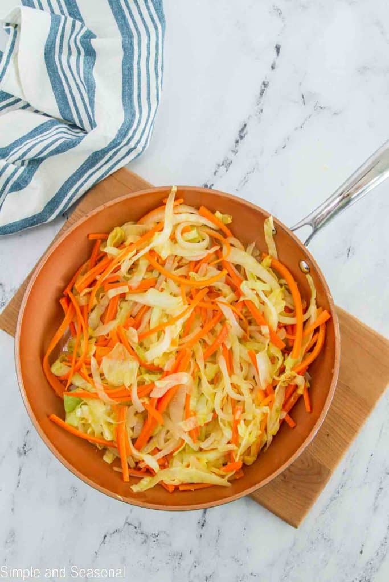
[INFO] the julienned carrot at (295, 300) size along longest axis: 3 in
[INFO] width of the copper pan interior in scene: 10 in
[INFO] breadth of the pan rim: 10 in
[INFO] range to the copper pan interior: 29 in
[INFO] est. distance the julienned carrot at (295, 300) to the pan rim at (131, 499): 8 in
